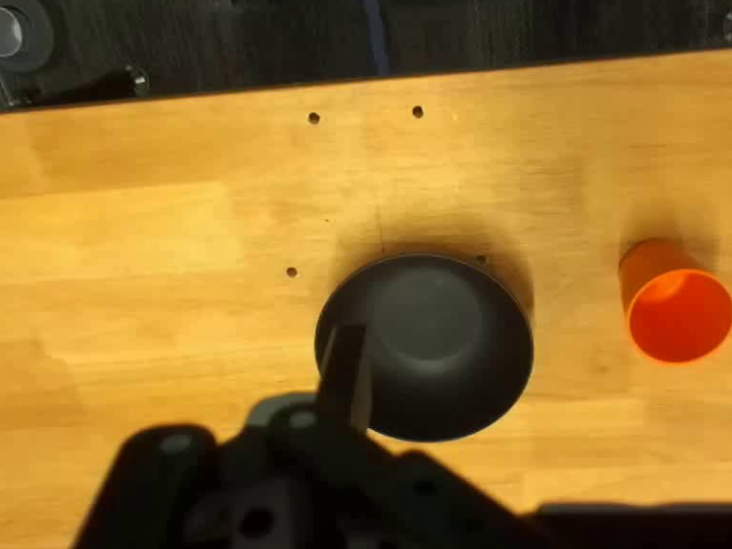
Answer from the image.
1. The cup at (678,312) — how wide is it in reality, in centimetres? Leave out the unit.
8.0
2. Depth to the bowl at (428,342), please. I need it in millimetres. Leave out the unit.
619
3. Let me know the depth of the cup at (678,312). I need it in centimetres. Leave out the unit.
56.9
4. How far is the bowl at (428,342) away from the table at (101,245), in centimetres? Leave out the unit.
29.5
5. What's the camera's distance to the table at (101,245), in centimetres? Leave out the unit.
60.7
